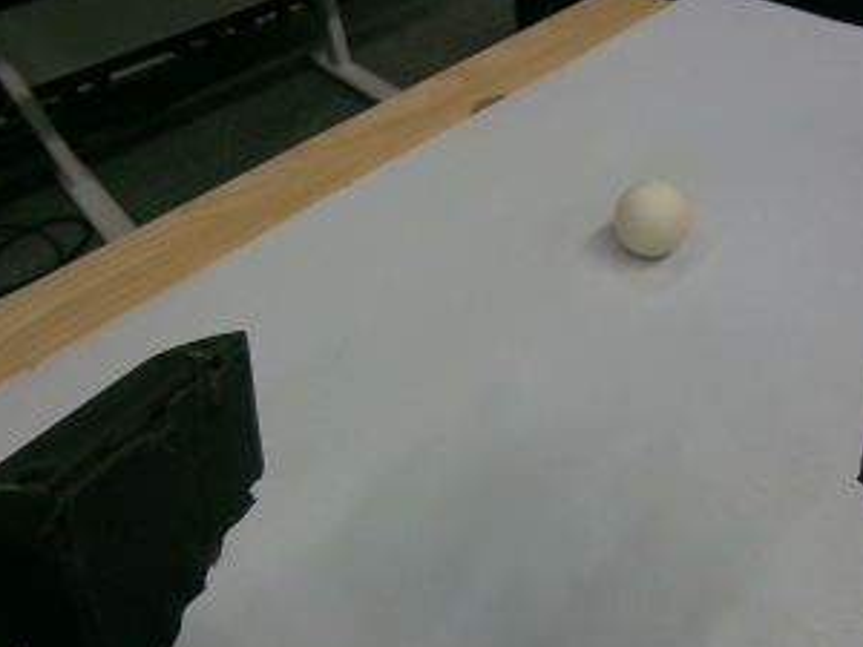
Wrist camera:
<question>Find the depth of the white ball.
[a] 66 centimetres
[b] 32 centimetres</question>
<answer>b</answer>
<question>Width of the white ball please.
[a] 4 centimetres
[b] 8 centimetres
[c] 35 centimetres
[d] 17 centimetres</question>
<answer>a</answer>
